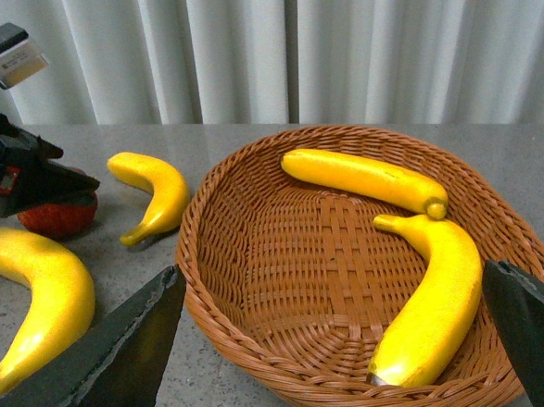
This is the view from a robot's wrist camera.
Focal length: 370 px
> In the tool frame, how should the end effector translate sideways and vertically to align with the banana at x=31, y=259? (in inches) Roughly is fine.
Shift 9 in left and 5 in down.
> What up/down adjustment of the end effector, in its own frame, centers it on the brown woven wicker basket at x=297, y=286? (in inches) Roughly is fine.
It's 6 in down.
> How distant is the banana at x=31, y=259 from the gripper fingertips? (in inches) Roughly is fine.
My estimate: 11 in.
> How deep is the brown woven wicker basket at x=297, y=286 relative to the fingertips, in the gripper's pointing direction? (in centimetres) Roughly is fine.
I'd say 14 cm.
